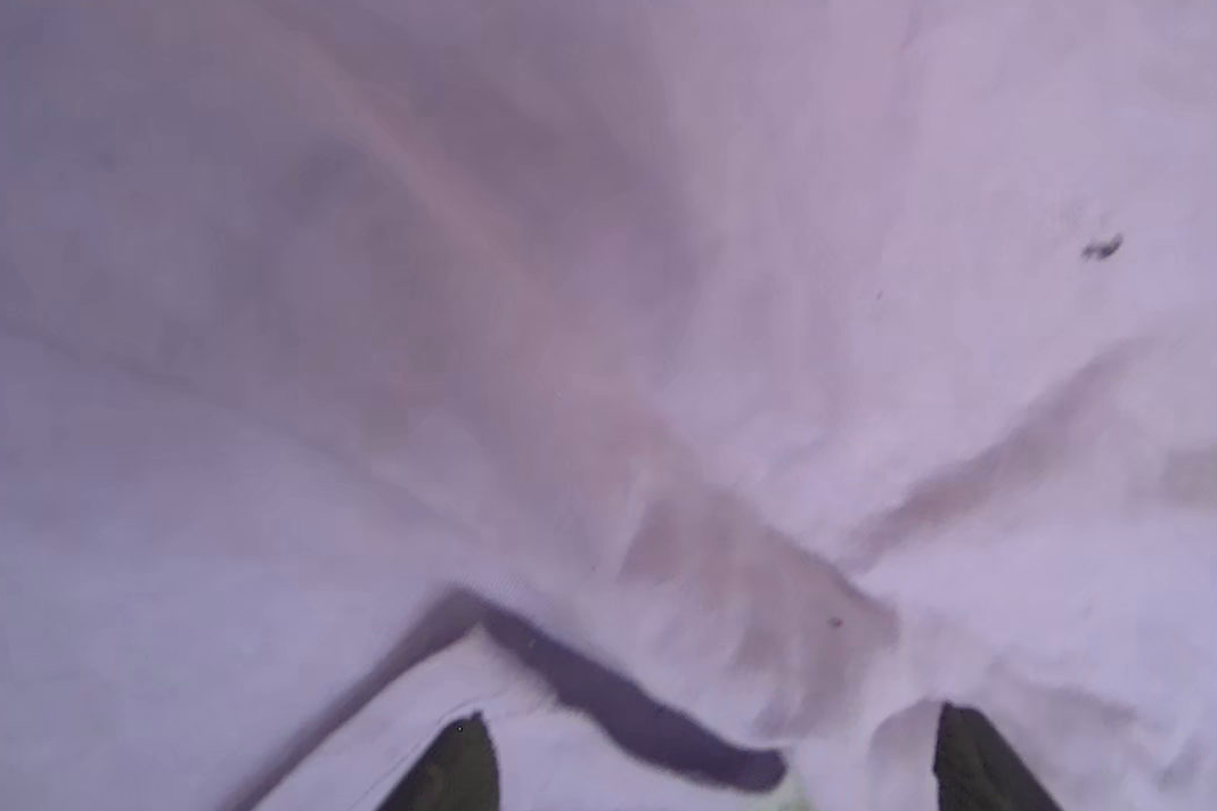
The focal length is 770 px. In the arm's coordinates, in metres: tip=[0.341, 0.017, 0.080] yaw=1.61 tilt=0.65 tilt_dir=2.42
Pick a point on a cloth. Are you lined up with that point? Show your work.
Cloth: at (656, 160)
Where the gripper would land if it went straight down: (552, 587)
Gap right in the picture ≈ 0.021 m
Gap up in the picture ≈ 0.082 m
Picture right, in the arm's axes = (cos(yaw), sin(yaw)) = (cos(1.61), sin(1.61)) = (-0.039, 0.999)
Picture up, in the arm's axes = (-sin(yaw), cos(yaw)) = (-0.999, -0.039)
Move = gap right × picture right + gap up × picture up = 0.021 × (-0.039, 0.999) + 0.082 × (-0.999, -0.039) = (-0.083, 0.018) m
New position = tip + move = (0.341, 0.017) + (-0.083, 0.018) = (0.258, 0.035) m
Length of the move = √((-0.083)² + 0.018²) = 0.085 m
Lined up (within 0.02 m)? 0.085 ≥ 0.02, so no
